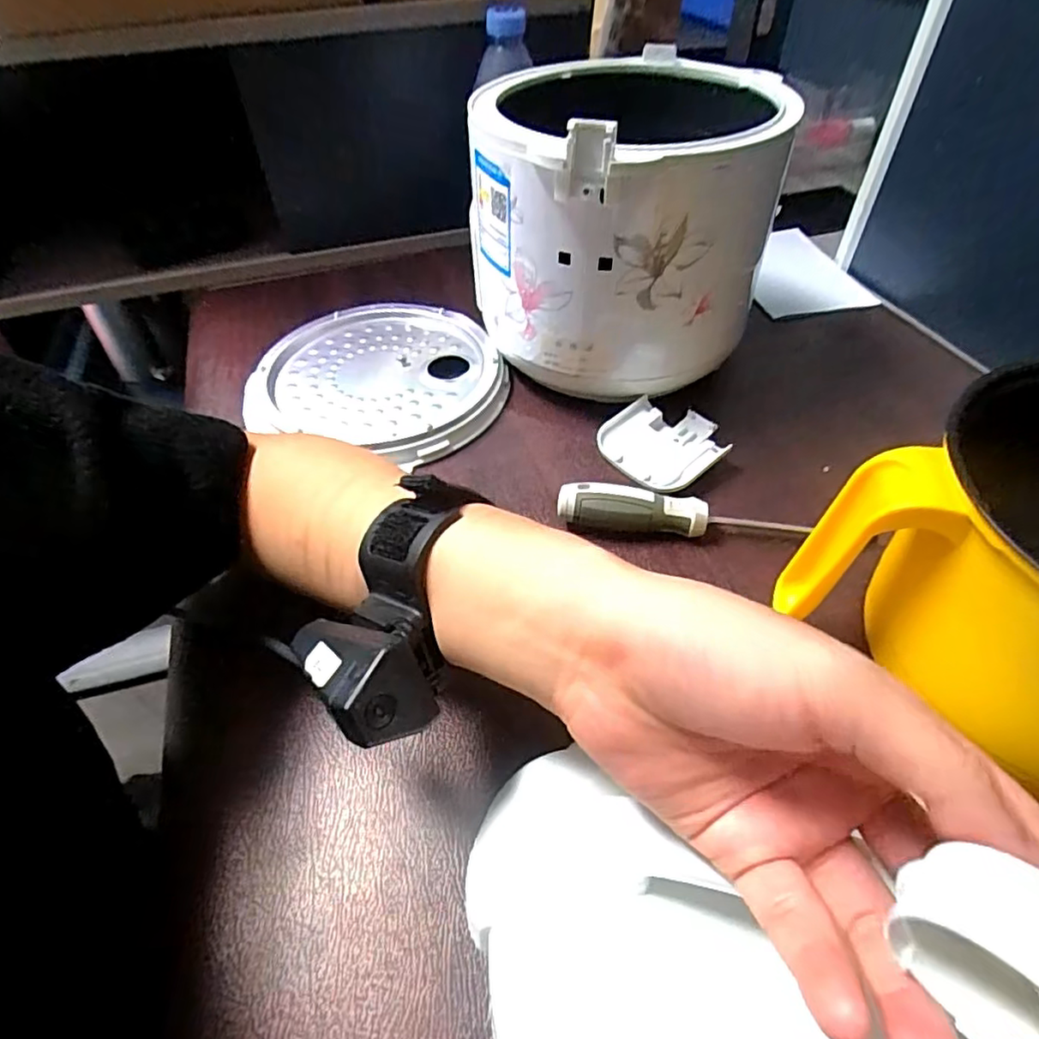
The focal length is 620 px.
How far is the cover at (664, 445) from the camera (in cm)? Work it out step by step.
Endpoints: (623, 475), (698, 413)
True size ≈ 6.6 cm
Apparent size = √((698 − 623)² + (475 − 413)²) = 97 px
Distance = focal length × true size ÷ apparent size = 620 × 6.6 ÷ 97 = 42.2 cm
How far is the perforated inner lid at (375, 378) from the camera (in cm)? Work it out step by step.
Endpoints: (263, 356), (500, 415)
True size ≈ 19.0 cm
Apparent size = √((500 − 263)² + (415 − 356)²) = 244 px
Distance = focal length × true size ÷ apparent size = 620 × 19.0 ÷ 244 = 48.3 cm
